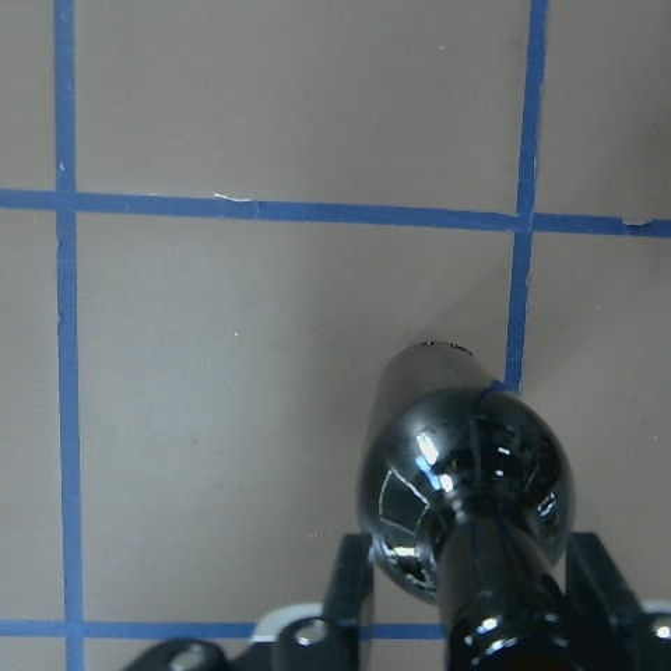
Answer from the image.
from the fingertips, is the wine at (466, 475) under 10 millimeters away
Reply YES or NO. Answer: NO
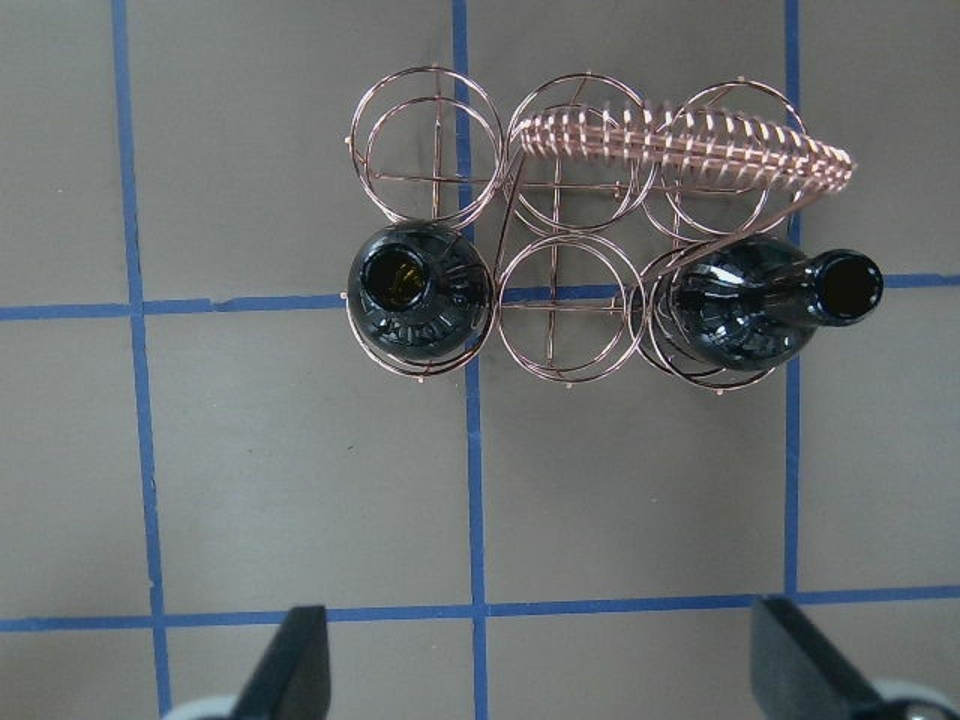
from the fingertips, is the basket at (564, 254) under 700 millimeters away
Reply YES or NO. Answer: YES
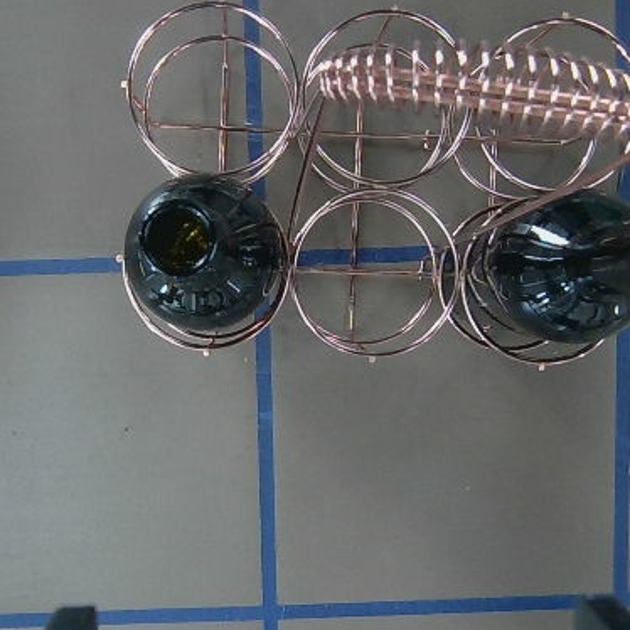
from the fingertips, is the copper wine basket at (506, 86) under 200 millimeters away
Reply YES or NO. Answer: YES
